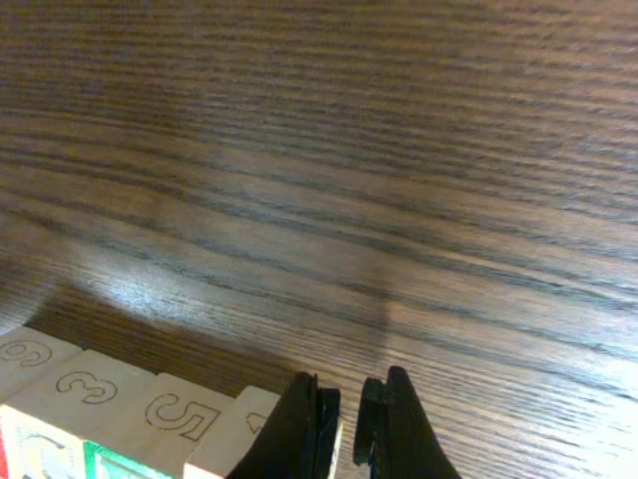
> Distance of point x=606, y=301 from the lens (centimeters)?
Roughly 8.7 centimeters
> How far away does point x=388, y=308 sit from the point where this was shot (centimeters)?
Roughly 10.4 centimeters
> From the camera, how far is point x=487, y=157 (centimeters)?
Roughly 8.7 centimeters
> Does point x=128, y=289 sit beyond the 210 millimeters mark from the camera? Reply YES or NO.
NO
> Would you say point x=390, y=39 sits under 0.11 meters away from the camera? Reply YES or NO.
YES
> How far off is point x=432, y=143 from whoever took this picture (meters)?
Roughly 0.090 meters
